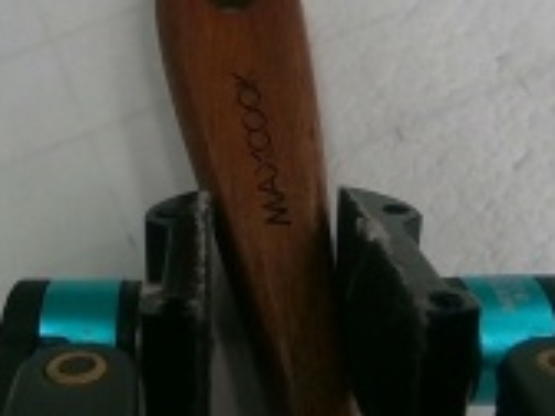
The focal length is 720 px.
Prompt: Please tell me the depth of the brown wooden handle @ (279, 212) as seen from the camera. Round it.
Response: 9cm

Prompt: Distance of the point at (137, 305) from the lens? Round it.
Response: 7cm

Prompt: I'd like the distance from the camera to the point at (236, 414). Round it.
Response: 11cm

